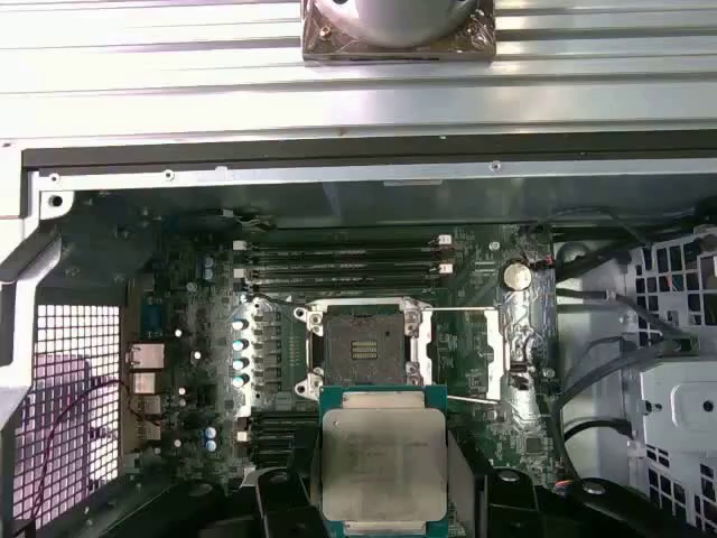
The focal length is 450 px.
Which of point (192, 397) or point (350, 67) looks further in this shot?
point (350, 67)

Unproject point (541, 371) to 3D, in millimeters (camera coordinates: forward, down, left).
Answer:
(324, 71, -136)

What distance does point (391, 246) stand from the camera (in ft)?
1.09

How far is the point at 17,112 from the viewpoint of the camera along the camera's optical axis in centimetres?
37.1

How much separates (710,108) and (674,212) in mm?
112

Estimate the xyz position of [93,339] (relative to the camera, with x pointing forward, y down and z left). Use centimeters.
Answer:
(26.9, 4.0, 16.0)

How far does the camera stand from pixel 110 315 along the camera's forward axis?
287mm

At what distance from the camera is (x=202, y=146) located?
187 mm

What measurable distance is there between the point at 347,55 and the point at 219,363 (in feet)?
0.87

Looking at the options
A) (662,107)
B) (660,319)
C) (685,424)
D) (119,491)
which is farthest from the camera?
(662,107)

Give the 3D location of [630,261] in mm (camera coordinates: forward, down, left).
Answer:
(337, -9, -210)

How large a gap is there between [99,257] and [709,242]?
350 mm

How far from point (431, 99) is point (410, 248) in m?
0.13

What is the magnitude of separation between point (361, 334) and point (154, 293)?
0.519 ft

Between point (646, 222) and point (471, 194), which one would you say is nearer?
point (471, 194)

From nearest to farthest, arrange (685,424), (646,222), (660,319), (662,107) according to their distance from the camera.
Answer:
(685,424) < (660,319) < (646,222) < (662,107)

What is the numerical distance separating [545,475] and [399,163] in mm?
261

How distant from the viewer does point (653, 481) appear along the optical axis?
0.32m

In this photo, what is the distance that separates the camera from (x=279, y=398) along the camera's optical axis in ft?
1.07

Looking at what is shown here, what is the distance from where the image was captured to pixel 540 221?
1.035 ft

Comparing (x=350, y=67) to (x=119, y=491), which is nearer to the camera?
(x=119, y=491)

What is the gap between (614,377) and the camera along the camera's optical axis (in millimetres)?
336

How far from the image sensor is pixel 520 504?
0.325 feet
